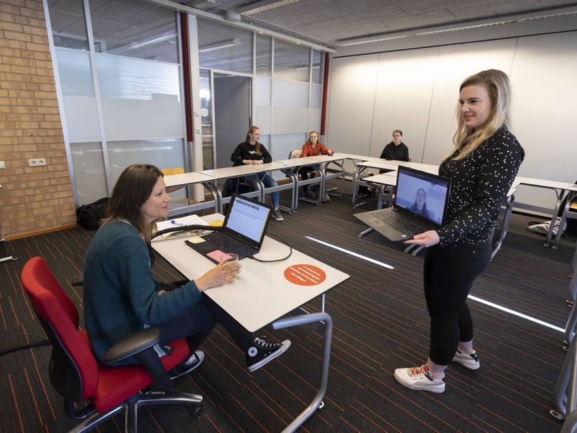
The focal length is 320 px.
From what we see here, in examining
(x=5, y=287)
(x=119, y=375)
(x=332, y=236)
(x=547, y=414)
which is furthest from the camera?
(x=332, y=236)

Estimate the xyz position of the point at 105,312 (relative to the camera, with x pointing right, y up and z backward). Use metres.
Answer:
(-0.67, -0.35, -1.15)

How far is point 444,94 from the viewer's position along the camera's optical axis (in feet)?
19.8

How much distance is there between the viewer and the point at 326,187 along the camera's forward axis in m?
6.71

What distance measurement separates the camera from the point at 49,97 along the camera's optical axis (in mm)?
3550

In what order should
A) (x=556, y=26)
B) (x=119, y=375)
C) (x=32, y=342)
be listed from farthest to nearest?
(x=556, y=26), (x=32, y=342), (x=119, y=375)

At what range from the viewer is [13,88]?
3308mm

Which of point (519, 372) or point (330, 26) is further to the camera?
point (330, 26)

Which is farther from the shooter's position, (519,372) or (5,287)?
(5,287)

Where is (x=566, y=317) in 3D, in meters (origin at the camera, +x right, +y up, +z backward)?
(2.20, -0.80, -2.56)

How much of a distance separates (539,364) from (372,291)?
1.17 metres

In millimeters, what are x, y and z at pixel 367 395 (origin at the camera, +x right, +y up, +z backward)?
(433, -986, -1761)

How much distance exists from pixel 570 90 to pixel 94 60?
6.71m

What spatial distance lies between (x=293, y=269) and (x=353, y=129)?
650 cm

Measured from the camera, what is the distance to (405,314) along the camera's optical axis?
2490 millimetres

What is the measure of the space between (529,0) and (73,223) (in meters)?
6.50

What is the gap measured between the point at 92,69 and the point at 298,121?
13.9ft

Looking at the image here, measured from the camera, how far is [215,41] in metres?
5.29

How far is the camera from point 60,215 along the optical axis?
3899 millimetres

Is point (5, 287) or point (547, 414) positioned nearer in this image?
point (547, 414)

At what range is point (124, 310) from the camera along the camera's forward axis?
1.20 m

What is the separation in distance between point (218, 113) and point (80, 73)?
9.98 feet

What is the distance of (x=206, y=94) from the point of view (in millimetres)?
5377
